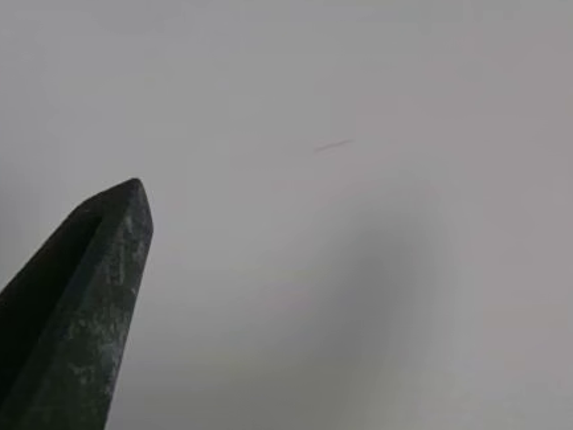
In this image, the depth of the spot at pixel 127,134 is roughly 23.3 cm.
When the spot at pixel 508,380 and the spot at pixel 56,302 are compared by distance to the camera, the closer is the spot at pixel 56,302.
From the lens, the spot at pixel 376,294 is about 21.6 cm away.
